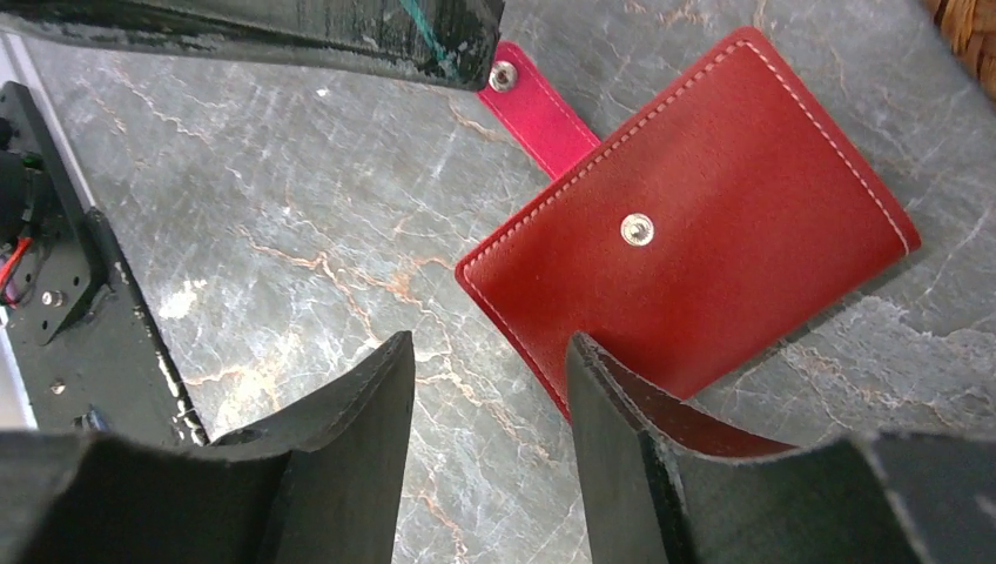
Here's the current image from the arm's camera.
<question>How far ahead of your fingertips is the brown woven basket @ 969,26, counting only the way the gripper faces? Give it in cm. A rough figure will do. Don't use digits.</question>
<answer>five centimetres</answer>
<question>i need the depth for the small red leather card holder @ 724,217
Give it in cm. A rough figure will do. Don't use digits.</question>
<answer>thirteen centimetres</answer>
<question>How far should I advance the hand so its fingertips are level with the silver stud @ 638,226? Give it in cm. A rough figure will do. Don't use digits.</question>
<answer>two centimetres</answer>
